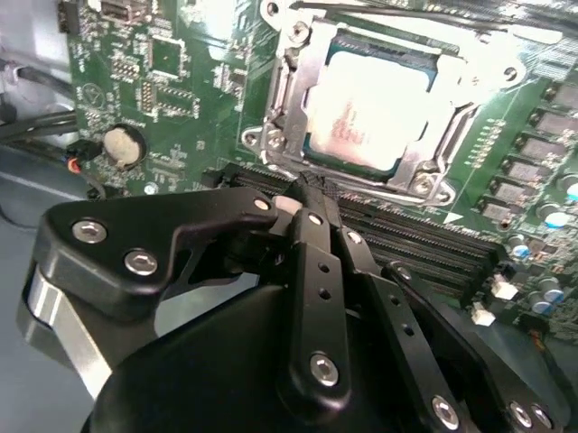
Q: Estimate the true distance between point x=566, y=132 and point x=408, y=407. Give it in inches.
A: 5.2 inches.
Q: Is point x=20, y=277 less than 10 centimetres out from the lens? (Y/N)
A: N.
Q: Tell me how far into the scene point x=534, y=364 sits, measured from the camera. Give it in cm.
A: 17.6 centimetres.
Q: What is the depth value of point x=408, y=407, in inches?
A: 2.6 inches.
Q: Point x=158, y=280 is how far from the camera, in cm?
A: 6.8 centimetres.
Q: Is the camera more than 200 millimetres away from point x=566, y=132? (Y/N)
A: N.
